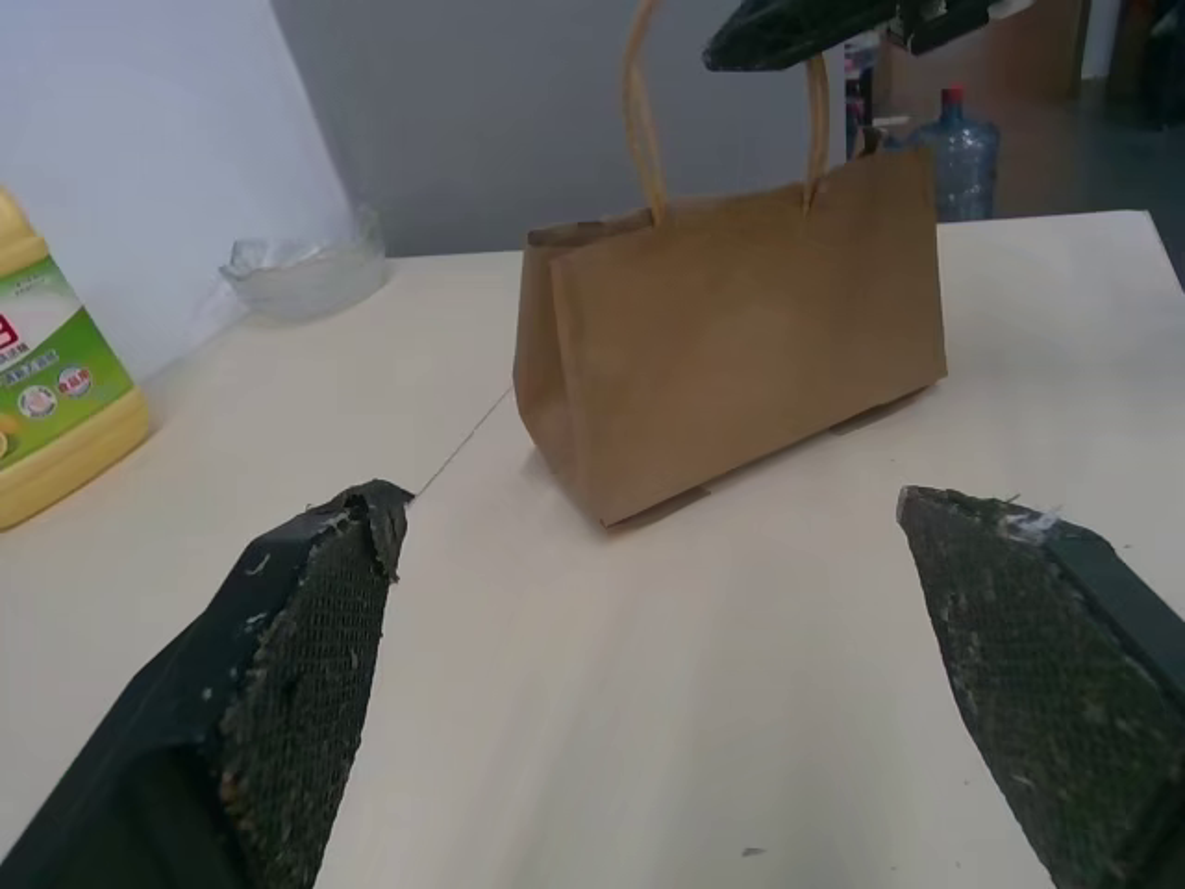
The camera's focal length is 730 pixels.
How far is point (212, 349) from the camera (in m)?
0.706
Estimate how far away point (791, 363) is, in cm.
33.8
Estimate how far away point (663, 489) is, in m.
0.336
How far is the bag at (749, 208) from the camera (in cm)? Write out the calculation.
True size ≈ 17.0 cm
Opposite edges: (521, 309), (875, 153)
Size in pixels = √((875 − 521)² + (309 − 153)²) = 387 px
Depth = focal length × true size / size in pixels = 730 × 17.0 / 387 = 32.1 cm
